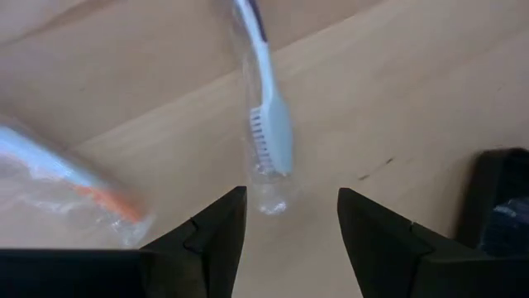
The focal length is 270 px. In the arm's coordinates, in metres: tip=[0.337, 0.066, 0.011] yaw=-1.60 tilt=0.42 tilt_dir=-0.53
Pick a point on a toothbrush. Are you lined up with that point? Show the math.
Toothbrush: at (270, 125)
Where the gripper would land: (279, 192)
Error right in the image ≈ -0.006 m
Error up in the image ≈ 0.032 m
Image right, in the arm's axes = (cos(yaw), sin(yaw)) = (cos(-1.60), sin(-1.60)) = (-0.029, -1.000)
Image up, in the arm's axes = (-sin(yaw), cos(yaw)) = (1.000, -0.029)
Move = error right × image right + error up × image up = -0.006 × (-0.029, -1.000) + 0.032 × (1.000, -0.029) = (0.032, 0.005) m
Goal = tip + move = (0.337, 0.066) + (0.032, 0.005) = (0.369, 0.071) m
Length of the move = √(0.032² + 0.005²) = 0.032 m
Lined up (within 0.02 m)? 0.032 ≥ 0.02, so no
